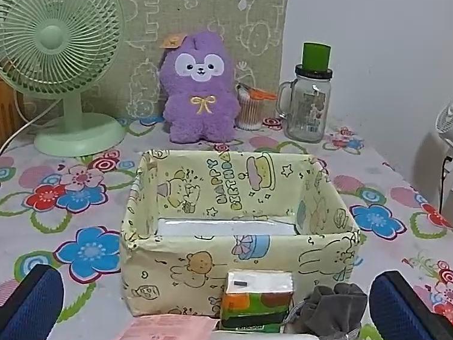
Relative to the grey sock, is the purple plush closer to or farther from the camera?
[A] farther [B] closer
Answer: [A] farther
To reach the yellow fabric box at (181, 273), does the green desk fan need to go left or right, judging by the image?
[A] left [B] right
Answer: [B] right
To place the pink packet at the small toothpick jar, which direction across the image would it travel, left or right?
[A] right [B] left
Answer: [A] right
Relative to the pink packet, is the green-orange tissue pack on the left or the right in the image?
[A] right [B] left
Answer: [A] right
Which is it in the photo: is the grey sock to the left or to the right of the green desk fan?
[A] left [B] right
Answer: [B] right
